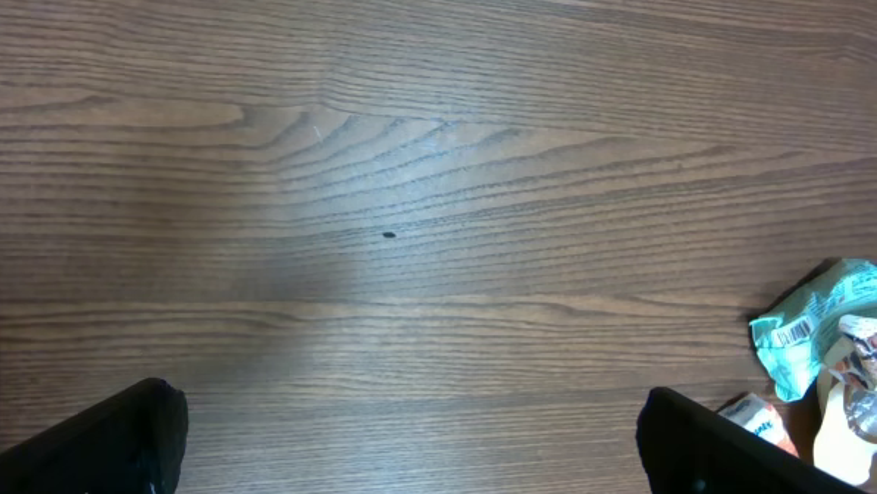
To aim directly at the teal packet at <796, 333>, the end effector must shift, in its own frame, down.
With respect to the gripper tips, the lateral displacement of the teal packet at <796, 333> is 12.2 inches right.
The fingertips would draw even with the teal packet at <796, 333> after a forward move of 9.3 inches.
